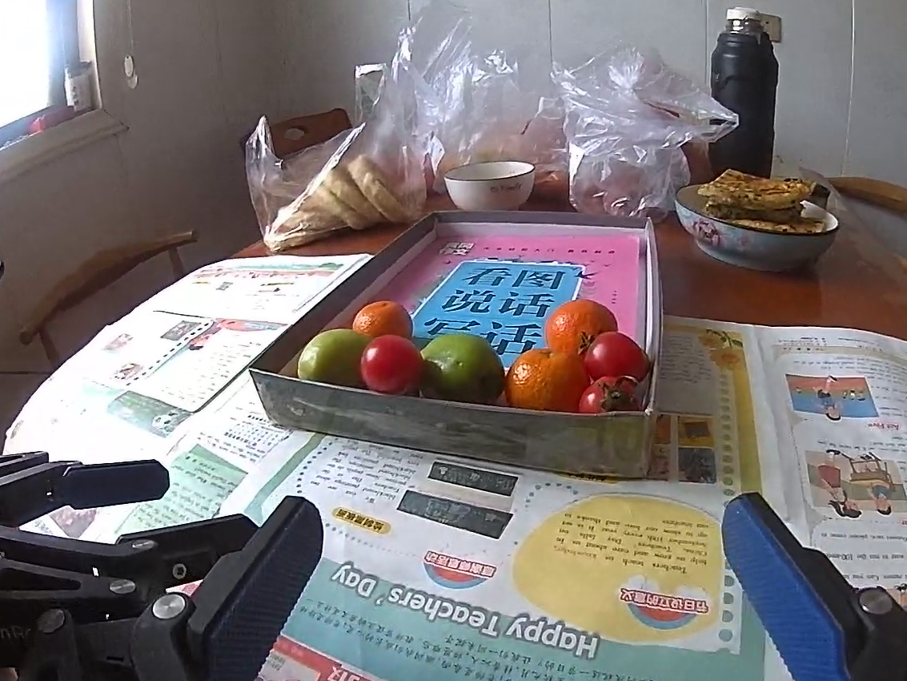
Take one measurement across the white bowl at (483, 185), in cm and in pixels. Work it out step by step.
Real span ≈ 10.6 cm
Opposite edges: (446, 185), (533, 185)
Span in pixels = 533 - 446 = 87 px
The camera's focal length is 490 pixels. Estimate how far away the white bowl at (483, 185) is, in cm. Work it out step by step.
Distance = focal length * real span / span in pixels = 490 * 10.6 / 87 = 59.7 cm
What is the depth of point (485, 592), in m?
0.180
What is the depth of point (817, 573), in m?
0.073
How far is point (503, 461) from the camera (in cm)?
24.0
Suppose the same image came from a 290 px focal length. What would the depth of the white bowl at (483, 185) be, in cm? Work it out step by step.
Distance = focal length * real span / span in pixels = 290 * 10.6 / 87 = 35.3 cm
